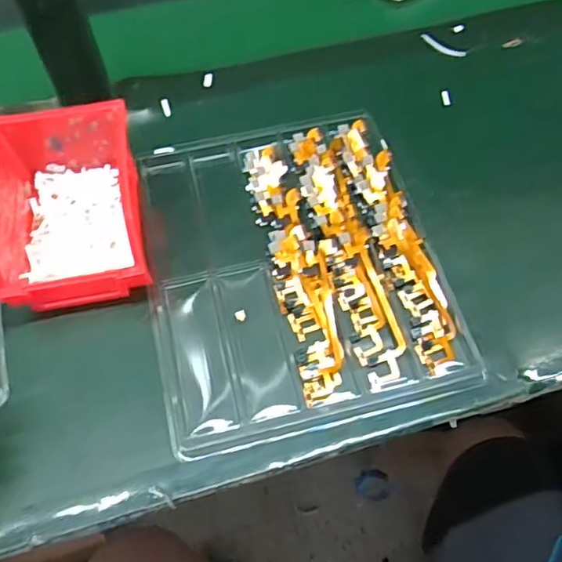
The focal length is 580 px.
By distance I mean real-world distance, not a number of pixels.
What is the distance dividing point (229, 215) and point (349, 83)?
0.28 m

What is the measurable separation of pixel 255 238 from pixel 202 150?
0.11 metres

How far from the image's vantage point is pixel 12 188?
1.501ft

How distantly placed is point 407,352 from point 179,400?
16.4 cm

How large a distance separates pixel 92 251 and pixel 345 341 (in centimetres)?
20.8

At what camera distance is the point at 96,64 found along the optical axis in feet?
1.64

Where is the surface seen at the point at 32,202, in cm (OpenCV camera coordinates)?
(-20.7, -6.5, 49.1)

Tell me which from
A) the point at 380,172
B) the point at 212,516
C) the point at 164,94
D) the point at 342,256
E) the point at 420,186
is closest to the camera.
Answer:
the point at 342,256

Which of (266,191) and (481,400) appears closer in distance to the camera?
(481,400)

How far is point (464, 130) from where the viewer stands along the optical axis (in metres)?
0.61

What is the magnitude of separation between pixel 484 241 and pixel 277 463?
1.172 ft

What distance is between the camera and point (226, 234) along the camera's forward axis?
469mm

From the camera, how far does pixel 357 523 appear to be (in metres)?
1.04

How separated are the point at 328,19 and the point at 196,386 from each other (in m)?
0.47

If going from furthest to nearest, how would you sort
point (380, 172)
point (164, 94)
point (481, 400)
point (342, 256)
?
point (164, 94)
point (380, 172)
point (342, 256)
point (481, 400)

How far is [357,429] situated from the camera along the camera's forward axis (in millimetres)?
385

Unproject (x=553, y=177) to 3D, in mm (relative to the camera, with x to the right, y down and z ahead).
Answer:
(265, -100, 551)

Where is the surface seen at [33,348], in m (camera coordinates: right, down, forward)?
(-0.182, 0.050, 0.432)

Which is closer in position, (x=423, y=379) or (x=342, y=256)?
(x=423, y=379)

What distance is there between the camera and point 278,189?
48.8 centimetres

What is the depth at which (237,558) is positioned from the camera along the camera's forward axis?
1046 mm

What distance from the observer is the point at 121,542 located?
61.5cm

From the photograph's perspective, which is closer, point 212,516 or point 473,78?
point 473,78
